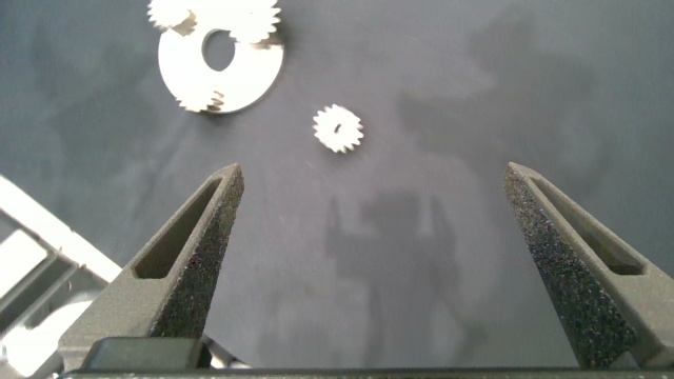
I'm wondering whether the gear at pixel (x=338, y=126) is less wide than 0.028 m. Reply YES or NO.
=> NO.
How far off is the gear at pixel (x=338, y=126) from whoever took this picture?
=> Close to 34 cm.
